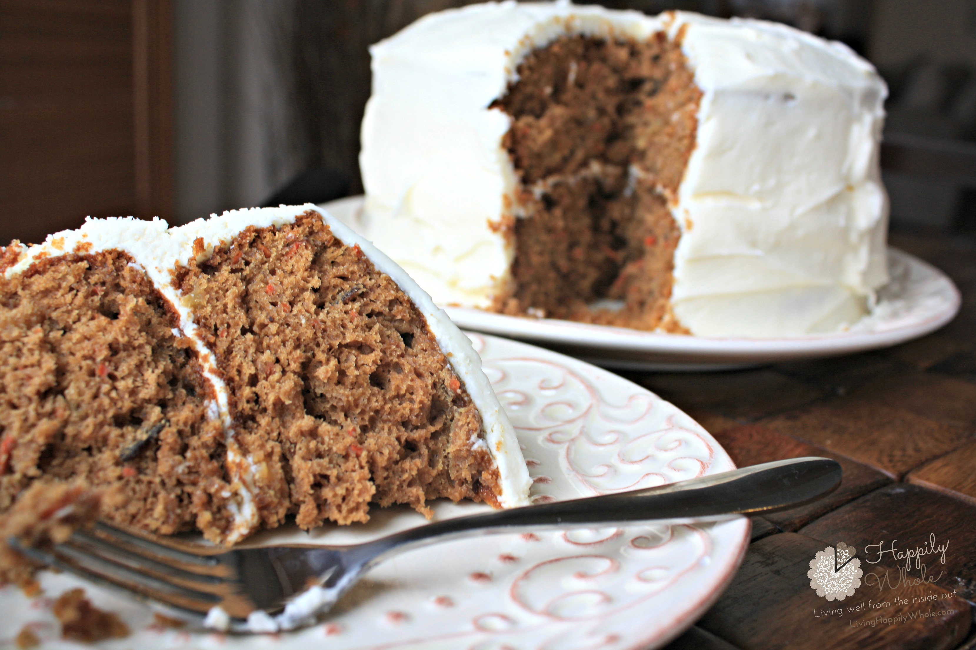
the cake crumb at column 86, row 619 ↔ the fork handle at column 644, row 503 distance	4.9 in
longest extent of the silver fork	7.1 in
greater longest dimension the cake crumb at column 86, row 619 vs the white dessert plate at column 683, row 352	the white dessert plate
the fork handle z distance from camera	11.1 in
